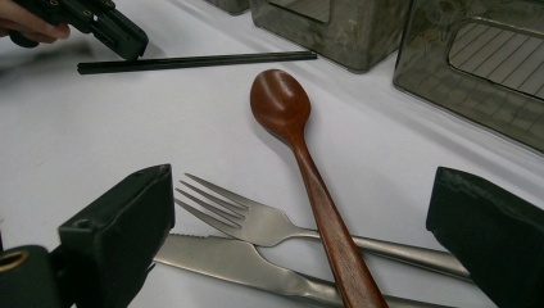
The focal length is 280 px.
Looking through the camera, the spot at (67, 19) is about 0.24 metres away.
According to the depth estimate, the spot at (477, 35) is 0.24 metres from the camera.
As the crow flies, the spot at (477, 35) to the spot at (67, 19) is 0.35 metres.
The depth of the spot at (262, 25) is 0.29 metres.
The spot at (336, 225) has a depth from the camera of 0.13 metres.
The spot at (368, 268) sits 0.12 metres from the camera.
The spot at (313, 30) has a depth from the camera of 0.23 metres.
